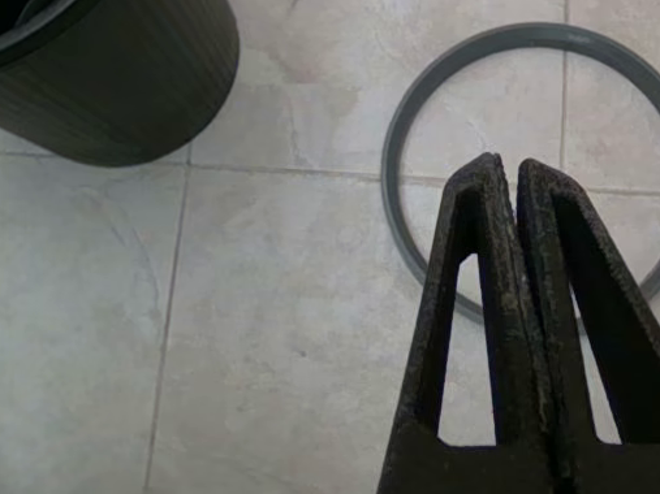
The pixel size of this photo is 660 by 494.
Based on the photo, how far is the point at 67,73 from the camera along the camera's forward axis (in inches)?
19.46

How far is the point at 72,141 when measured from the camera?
0.615 meters

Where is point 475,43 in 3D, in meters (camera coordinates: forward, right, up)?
(0.676, 0.120, 0.168)

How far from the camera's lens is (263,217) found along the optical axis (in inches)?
27.20

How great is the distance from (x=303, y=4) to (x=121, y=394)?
351 millimetres

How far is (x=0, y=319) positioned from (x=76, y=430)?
0.361 ft

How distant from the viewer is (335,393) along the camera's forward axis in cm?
65.7

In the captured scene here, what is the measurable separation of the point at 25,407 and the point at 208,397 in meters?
0.142

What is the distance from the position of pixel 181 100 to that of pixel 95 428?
0.856 feet

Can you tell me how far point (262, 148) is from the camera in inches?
27.62

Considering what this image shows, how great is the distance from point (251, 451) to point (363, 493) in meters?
0.091

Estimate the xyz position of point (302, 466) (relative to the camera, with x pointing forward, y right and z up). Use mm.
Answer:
(651, -19, -167)

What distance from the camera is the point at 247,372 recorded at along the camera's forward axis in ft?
2.198

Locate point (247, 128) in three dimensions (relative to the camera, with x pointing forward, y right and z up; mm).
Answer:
(706, -66, 99)

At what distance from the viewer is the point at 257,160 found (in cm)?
70.1

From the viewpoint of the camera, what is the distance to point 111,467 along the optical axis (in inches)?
26.44

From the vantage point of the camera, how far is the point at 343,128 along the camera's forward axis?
2.275 feet

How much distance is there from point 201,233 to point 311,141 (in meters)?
0.116
